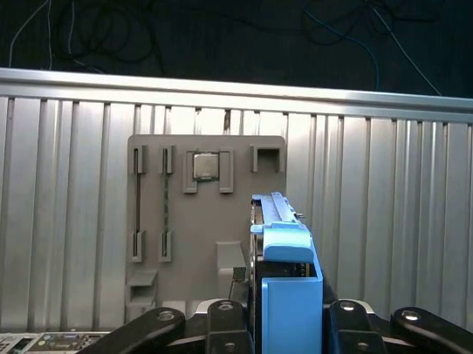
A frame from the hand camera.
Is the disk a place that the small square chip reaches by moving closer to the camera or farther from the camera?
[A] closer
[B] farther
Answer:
A
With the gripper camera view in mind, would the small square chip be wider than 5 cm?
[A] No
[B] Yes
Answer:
A
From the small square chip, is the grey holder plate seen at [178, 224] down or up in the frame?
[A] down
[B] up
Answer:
A
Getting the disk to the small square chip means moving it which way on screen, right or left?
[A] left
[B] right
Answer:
A
